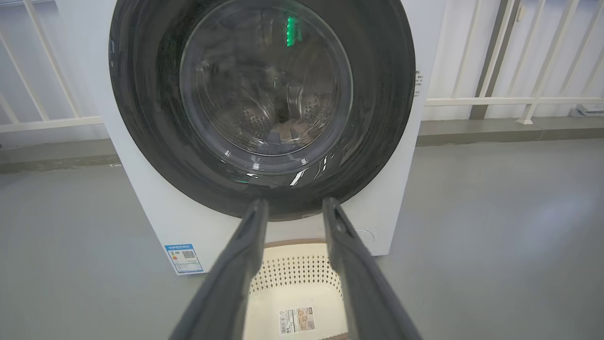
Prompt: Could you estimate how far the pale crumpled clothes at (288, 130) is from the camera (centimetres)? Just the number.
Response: 44.4

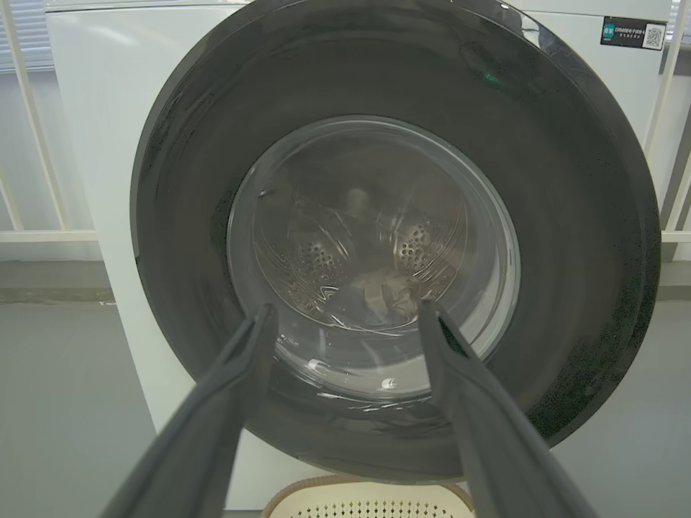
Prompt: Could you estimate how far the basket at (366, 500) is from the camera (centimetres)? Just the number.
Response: 50.0

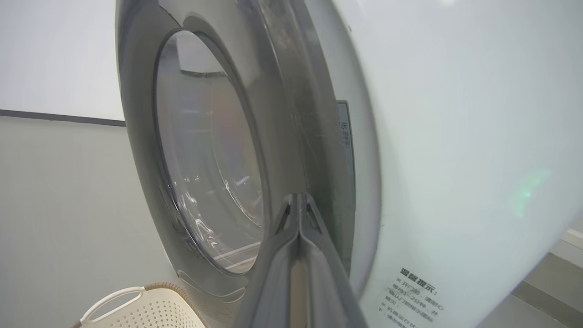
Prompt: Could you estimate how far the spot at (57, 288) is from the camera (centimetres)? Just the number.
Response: 52.2

